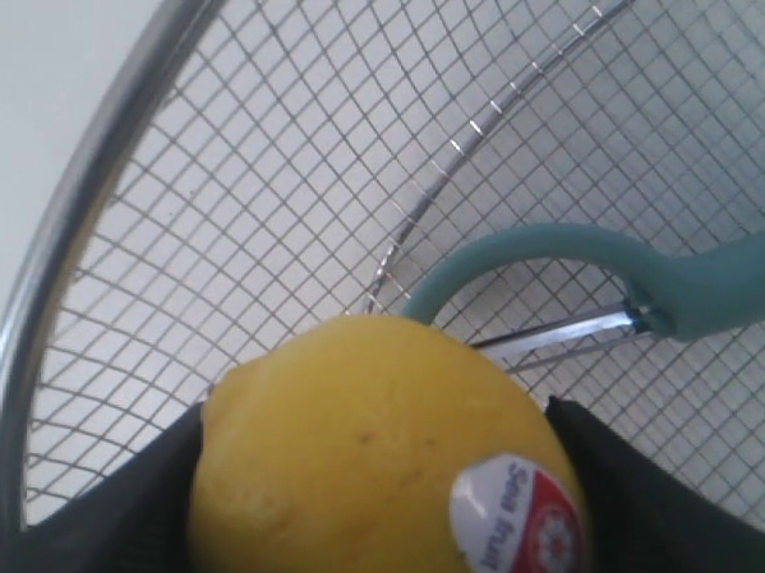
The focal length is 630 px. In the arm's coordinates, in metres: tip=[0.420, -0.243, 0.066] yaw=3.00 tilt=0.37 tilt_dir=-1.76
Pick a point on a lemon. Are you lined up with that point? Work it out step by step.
Lemon: pixel (381, 466)
Spot straight below the gripper: (387, 445)
Offset right in the image ~ -0.002 m
Offset up in the image ~ 0.008 m, ignoring height (the point only appears below the landing spot because of the viewpoint)
Image right, in the arm's axes = (cos(yaw), sin(yaw)) = (cos(3.00), sin(3.00)) = (-0.990, 0.141)
Image up, in the arm's axes = (-sin(yaw), cos(yaw)) = (-0.141, -0.990)
Move = offset right * image right + offset up * image up = -0.002 * (-0.990, 0.141) + 0.008 * (-0.141, -0.990) = (0.001, -0.008) m
Target = tip + move = (0.420, -0.243) + (0.001, -0.008) = (0.421, -0.251) m
Distance to move = sqrt(0.001**2 + (-0.008)**2) = 0.008 m
Lined up (within 0.02 m)? 0.008 < 0.02, so yes
